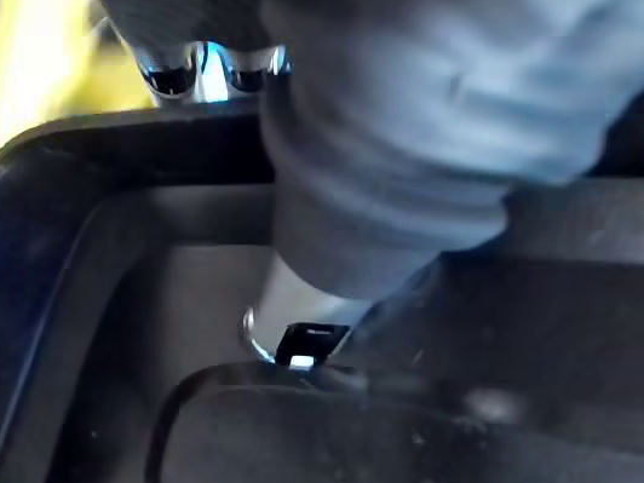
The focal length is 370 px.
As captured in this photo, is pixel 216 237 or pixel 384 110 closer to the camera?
pixel 384 110

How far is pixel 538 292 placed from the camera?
0.256ft

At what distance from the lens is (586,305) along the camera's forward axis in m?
0.075

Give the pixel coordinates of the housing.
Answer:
(78, 321)

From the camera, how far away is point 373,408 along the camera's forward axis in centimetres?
7.5

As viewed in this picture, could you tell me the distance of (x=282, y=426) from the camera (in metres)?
0.078

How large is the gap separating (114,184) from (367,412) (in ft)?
0.341

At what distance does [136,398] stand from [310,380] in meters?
0.069

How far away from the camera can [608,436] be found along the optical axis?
0.066m

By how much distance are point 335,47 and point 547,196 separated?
6.7 centimetres

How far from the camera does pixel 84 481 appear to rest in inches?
4.02

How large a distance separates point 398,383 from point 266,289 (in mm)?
35

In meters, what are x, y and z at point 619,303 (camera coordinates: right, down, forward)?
(0.059, 0.012, 0.074)

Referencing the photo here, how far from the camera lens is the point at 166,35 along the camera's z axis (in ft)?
0.231

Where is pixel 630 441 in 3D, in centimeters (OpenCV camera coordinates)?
(5.5, 3.6, 6.5)

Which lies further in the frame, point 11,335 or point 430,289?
point 11,335

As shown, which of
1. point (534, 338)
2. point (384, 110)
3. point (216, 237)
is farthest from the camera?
point (216, 237)

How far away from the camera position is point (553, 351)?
0.242 ft
